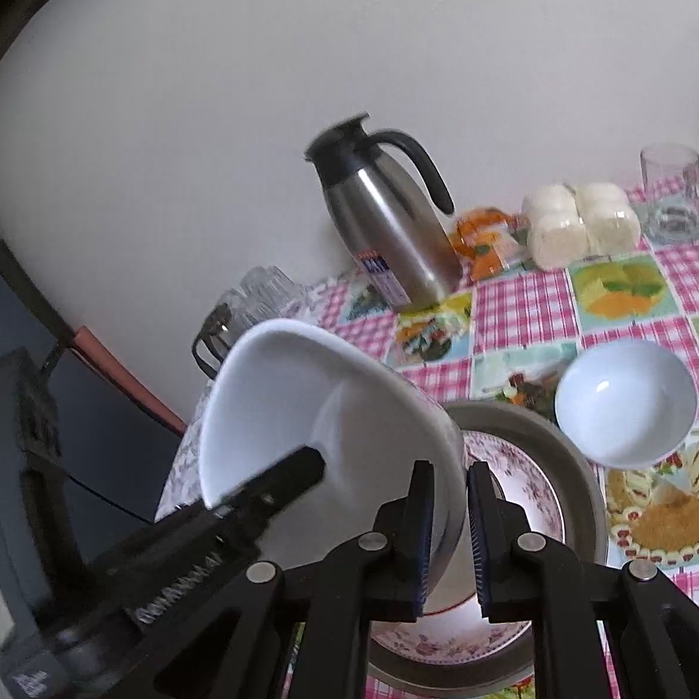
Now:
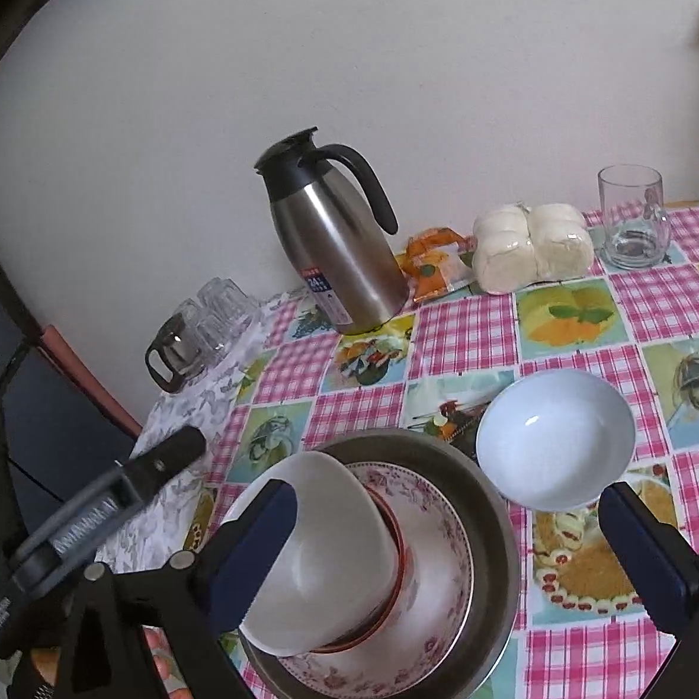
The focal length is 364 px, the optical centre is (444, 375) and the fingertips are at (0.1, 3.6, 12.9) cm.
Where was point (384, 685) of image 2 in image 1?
[478, 646]
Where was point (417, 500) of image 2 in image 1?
[502, 465]
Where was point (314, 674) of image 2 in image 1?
[405, 643]
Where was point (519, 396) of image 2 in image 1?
[589, 364]
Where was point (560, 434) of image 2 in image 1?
[629, 398]
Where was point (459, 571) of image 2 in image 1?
[548, 527]
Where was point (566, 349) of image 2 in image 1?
[622, 321]
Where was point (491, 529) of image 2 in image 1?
[578, 487]
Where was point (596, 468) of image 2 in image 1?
[662, 429]
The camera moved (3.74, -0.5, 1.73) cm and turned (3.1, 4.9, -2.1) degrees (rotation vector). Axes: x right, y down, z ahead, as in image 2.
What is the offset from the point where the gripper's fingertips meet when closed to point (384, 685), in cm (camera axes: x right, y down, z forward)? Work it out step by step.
In image 1: (478, 646)
Lens distortion: too large to triangulate
Estimated depth ≈ 16.3 cm
Right of the camera ≈ -3.7 cm
Down from the camera ≈ 19.3 cm
From the fingertips = (right, down, depth) − fingertips = (-3.7, 19.3, 16.3) − (0.1, 3.6, 12.9) = (-3.8, 15.7, 3.4) cm
Would closing now pinch that exact spot? no
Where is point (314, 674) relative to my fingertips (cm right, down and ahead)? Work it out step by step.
In image 1: (405, 643)
Lens distortion: too large to triangulate
Estimated depth ≈ 17.5 cm
Right of the camera ≈ -9.0 cm
Down from the camera ≈ 20.6 cm
From the fingertips = (right, down, depth) − fingertips = (-9.0, 20.6, 17.5) − (0.1, 3.6, 12.9) = (-9.1, 17.0, 4.6) cm
Would closing now pinch that exact spot? no
